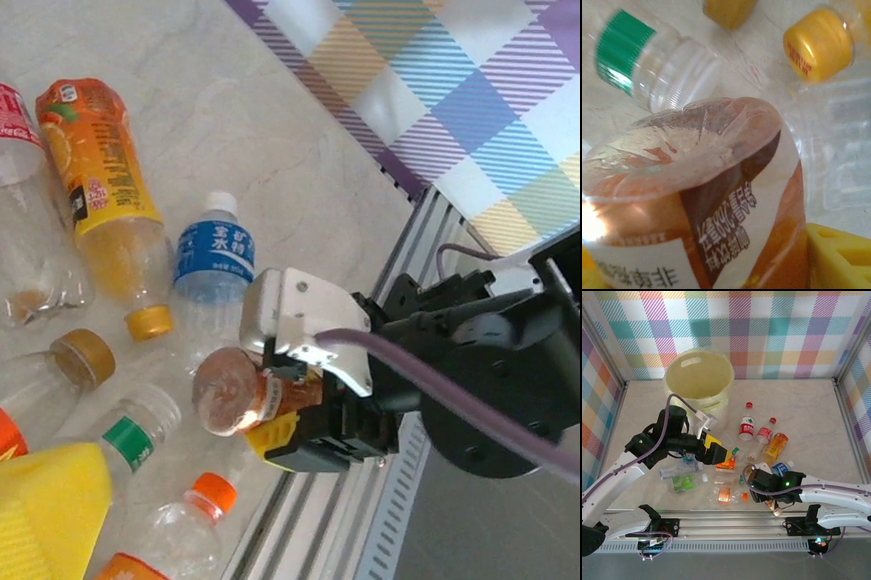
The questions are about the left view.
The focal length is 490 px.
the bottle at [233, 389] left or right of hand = left
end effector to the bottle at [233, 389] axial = 17.6 cm
